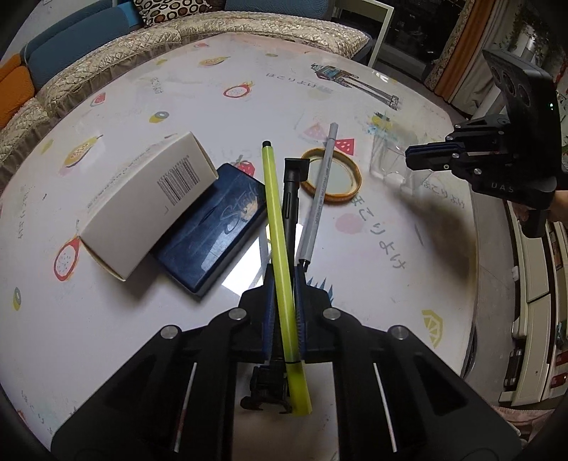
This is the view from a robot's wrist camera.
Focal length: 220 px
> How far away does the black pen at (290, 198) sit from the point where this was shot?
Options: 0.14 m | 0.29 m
0.14 m
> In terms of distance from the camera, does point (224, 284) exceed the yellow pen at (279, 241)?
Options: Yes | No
Yes
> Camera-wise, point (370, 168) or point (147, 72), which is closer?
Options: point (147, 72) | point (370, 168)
point (370, 168)
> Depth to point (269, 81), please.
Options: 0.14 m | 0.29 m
0.29 m
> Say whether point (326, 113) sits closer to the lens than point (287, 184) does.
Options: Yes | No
No
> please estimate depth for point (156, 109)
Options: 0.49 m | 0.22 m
0.22 m
